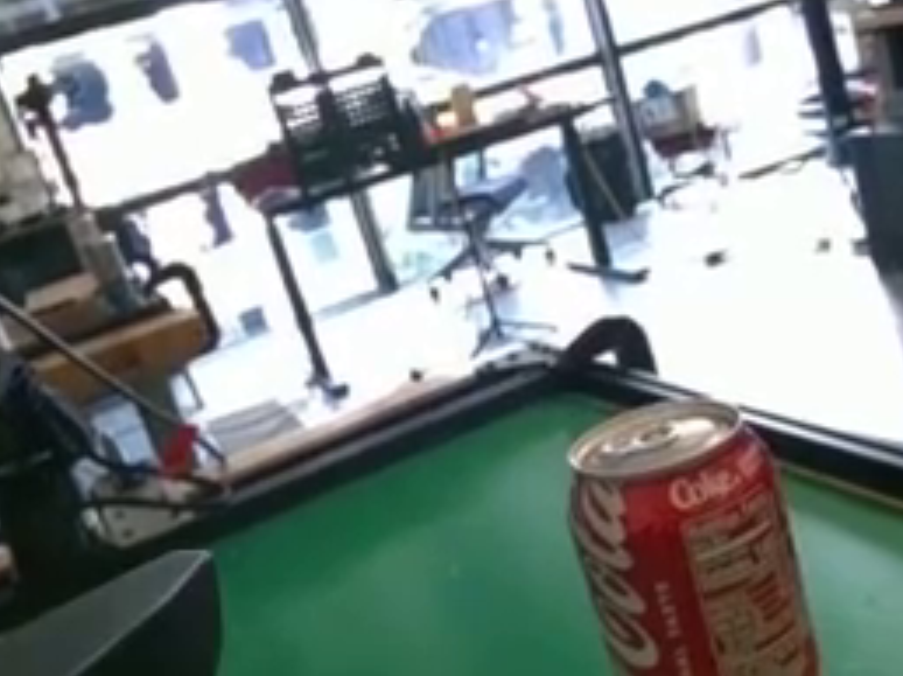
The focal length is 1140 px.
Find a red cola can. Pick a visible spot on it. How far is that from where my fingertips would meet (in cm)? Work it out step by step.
Where the fingertips would meet: at (656, 620), depth ≈ 10.9 cm
Red cola can: at (705, 607), depth ≈ 31.8 cm
Ahead = object depth - fingertip depth = 31.8 - 10.9 = 20.9 cm
Right of the fingertips ≈ 3.4 cm
Down from the fingertips ≈ 3.2 cm
Straight-line distance = √(ahead² + right² + down²) = √(20.9² + 3.4² + 3.2²) = 21.4 cm
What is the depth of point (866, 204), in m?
3.647
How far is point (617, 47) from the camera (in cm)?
458.7
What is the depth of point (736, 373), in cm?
306.8
